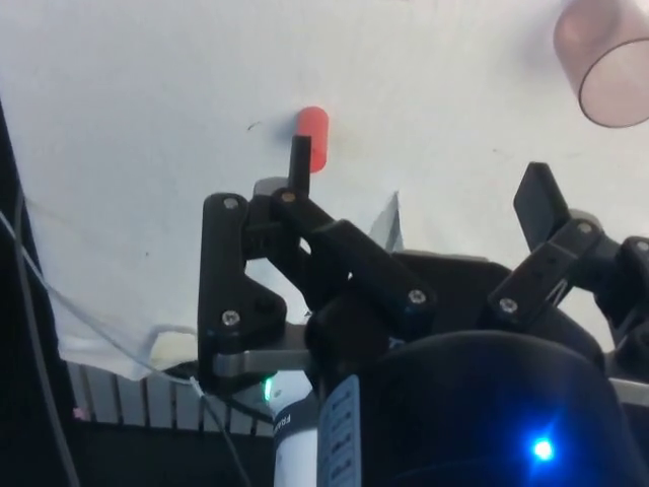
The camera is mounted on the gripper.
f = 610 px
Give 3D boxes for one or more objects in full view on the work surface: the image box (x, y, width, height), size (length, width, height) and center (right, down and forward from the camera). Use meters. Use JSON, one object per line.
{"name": "red cylinder", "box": [296, 107, 33, 66], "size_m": [0.027, 0.021, 0.063], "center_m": [-0.008, -0.093, 0.530]}

